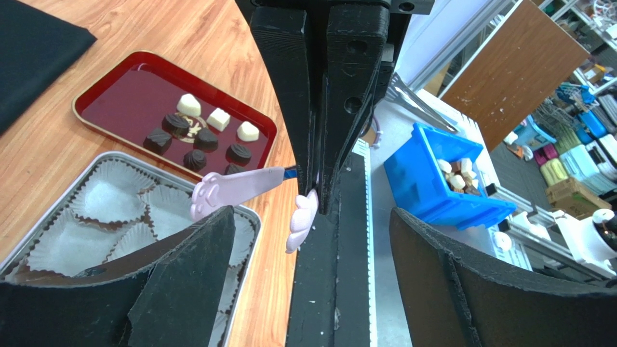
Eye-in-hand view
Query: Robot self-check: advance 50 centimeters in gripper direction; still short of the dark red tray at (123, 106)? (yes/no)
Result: No.
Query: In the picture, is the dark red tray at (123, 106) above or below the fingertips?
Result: Above.
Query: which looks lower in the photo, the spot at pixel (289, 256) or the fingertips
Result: The spot at pixel (289, 256).
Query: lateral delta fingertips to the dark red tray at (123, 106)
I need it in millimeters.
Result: 251 millimeters left.
